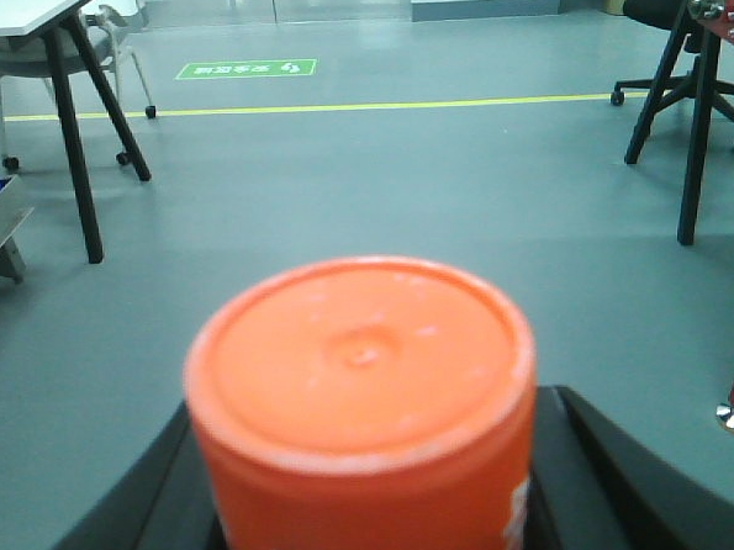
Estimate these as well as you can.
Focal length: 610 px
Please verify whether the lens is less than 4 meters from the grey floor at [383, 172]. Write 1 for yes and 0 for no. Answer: 1
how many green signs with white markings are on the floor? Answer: there's one green sign on the floor.
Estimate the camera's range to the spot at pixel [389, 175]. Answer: About 2.27 meters
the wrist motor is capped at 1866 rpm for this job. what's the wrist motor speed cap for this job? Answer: 1866 rpm
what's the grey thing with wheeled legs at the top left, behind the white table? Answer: a chair on casters
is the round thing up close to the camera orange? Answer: yes, it's orange
